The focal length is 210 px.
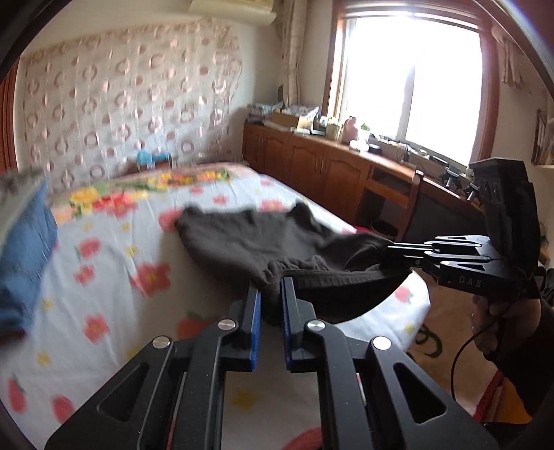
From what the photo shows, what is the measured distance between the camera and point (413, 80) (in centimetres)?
103.2

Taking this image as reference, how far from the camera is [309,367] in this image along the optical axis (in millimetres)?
64

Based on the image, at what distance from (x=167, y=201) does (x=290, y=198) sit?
0.259 meters

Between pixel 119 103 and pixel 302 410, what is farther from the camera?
pixel 119 103

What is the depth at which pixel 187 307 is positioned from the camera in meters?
0.209

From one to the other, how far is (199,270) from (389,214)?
1477 millimetres

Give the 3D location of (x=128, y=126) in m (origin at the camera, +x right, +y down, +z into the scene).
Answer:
(-1.223, -0.922, 1.369)

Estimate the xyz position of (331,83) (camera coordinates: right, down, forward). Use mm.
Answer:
(528, -1325, 1489)

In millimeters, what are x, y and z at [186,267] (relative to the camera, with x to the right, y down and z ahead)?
(-108, 42, 258)

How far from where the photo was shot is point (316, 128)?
5.498 ft

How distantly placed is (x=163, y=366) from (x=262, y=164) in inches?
80.88

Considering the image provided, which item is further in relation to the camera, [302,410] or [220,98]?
[220,98]

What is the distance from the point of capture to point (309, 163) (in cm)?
152.1

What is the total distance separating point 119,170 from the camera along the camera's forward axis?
150.9cm

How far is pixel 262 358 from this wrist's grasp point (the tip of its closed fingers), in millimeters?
92

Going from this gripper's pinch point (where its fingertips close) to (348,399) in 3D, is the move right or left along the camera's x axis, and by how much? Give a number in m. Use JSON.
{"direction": "right", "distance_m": 0.020}

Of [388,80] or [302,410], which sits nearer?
[302,410]

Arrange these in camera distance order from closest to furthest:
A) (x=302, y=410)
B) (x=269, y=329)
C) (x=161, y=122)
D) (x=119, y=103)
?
(x=302, y=410)
(x=269, y=329)
(x=119, y=103)
(x=161, y=122)

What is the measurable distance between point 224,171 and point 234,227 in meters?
1.147

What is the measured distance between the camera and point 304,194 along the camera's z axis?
1663 mm

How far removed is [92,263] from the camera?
22.7 cm

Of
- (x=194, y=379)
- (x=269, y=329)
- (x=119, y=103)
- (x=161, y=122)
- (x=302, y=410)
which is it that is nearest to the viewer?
(x=194, y=379)

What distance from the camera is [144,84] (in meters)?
1.240

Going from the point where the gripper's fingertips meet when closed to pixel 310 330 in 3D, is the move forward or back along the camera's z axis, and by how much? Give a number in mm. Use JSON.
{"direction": "back", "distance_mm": 59}

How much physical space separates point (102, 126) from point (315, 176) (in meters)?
1.822

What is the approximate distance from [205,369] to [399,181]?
4.422 feet

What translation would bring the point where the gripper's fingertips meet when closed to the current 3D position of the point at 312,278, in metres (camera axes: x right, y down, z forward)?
(0.028, -0.006, 0.010)
